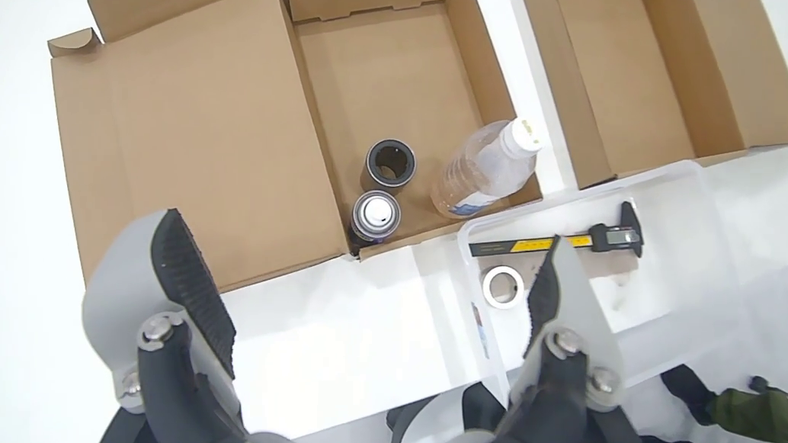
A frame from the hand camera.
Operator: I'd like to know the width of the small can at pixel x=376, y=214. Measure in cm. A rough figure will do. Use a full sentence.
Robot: Width-wise, the small can at pixel x=376, y=214 comes in at 4 cm.
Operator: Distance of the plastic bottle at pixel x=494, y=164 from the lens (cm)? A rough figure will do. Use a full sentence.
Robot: Along the camera's viewing axis, the plastic bottle at pixel x=494, y=164 is 30 cm out.
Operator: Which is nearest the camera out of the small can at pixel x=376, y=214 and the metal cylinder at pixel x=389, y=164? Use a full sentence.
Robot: Of the small can at pixel x=376, y=214 and the metal cylinder at pixel x=389, y=164, nearest the camera position is the small can.
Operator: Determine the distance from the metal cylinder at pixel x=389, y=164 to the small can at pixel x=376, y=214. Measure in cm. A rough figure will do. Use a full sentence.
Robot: The distance separating the metal cylinder at pixel x=389, y=164 and the small can at pixel x=376, y=214 is roughly 10 cm.
